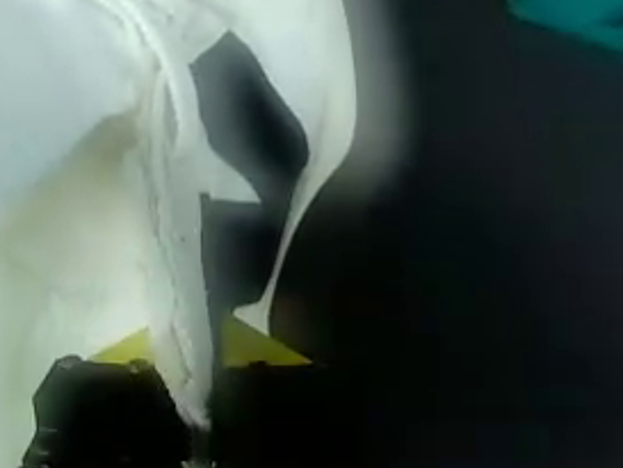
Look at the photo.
Taking 9 centimeters as the threshold, is the point at (384, 307) beyond it from the camera?
(a) No
(b) Yes
b
I want to know how far the point at (494, 418) is from the point at (541, 398).
(a) 0.9 centimeters
(b) 0.5 centimeters
(c) 3.0 centimeters
(d) 1.6 centimeters
c
I want to know how far the point at (528, 421) is from the camera.
(a) 6.0 centimeters
(b) 11.8 centimeters
(c) 23.3 centimeters
c
How far does the camera sit from the point at (491, 119)?
(a) 21.8 centimeters
(b) 15.3 centimeters
(c) 10.7 centimeters
(d) 7.5 centimeters
a
Along the viewing direction, how far away is the point at (334, 270)?
(a) 56.7 centimeters
(b) 34.9 centimeters
(c) 21.5 centimeters
c
What's the z-distance of the point at (443, 78) from the camera?
(a) 12.1 centimeters
(b) 21.4 centimeters
b
I'd like the distance from the camera to the point at (494, 418).
(a) 23.1 centimeters
(b) 46.7 centimeters
a
Estimate the true distance between the point at (384, 307) and the point at (443, 78).
(a) 21.3 centimeters
(b) 10.8 centimeters
(c) 5.5 centimeters
b
